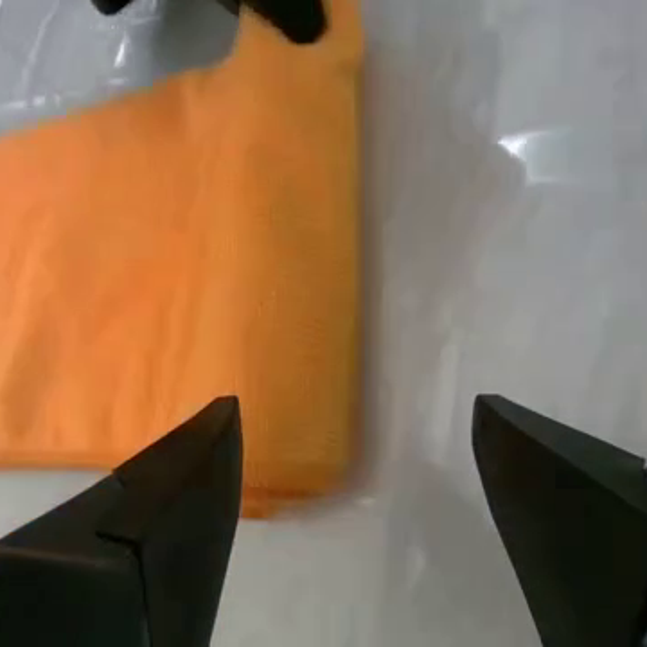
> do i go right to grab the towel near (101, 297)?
no
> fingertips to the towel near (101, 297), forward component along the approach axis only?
10.8 cm
